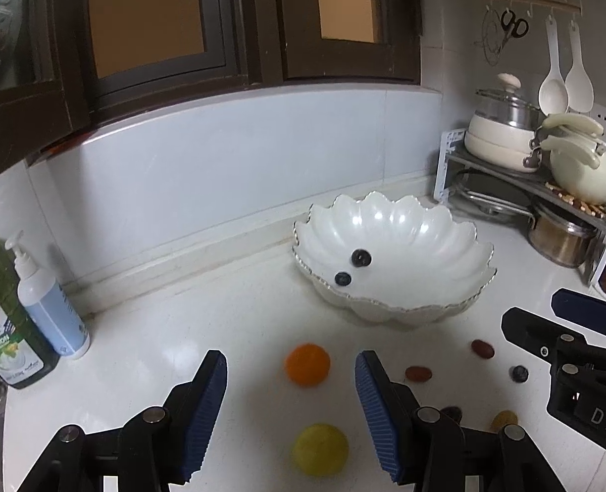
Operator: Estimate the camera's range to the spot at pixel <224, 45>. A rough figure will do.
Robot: about 456 mm
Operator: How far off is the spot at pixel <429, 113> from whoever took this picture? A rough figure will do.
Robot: about 589 mm
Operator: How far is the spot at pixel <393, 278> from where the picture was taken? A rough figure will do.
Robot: about 422 mm
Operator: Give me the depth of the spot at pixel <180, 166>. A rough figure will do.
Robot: about 390 mm
